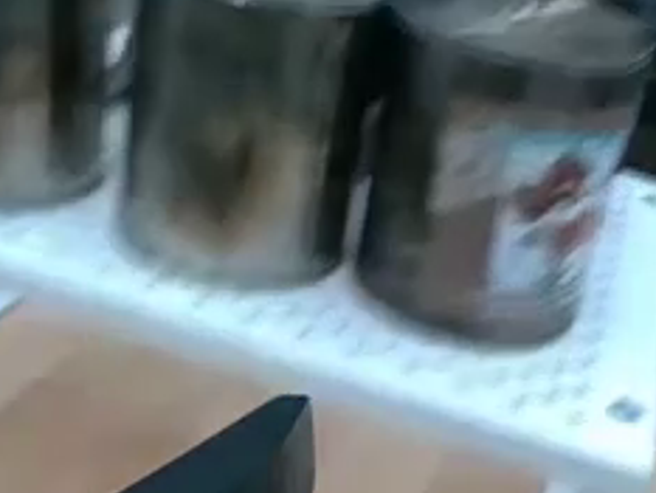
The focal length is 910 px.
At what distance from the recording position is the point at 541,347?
0.876ft

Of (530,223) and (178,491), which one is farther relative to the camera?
(530,223)

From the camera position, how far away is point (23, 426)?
41.1 cm

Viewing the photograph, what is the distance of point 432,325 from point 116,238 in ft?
0.335

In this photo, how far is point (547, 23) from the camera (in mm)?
248

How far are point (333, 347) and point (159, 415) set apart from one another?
19.6cm

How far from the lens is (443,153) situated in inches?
9.36

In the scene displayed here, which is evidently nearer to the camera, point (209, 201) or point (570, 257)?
point (570, 257)

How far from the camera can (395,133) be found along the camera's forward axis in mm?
252

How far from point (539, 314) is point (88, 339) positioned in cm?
28.8

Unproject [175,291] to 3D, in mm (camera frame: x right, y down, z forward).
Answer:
(-42, 13, 270)

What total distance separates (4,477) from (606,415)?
0.253 meters

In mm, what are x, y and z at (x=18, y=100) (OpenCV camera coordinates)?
(-90, -43, 284)

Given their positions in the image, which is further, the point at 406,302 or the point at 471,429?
the point at 406,302

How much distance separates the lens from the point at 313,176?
0.264 m

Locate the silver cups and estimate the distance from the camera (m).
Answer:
(226, 97), 0.249 m

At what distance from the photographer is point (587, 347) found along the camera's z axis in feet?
0.895

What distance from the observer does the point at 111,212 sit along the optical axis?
304 mm
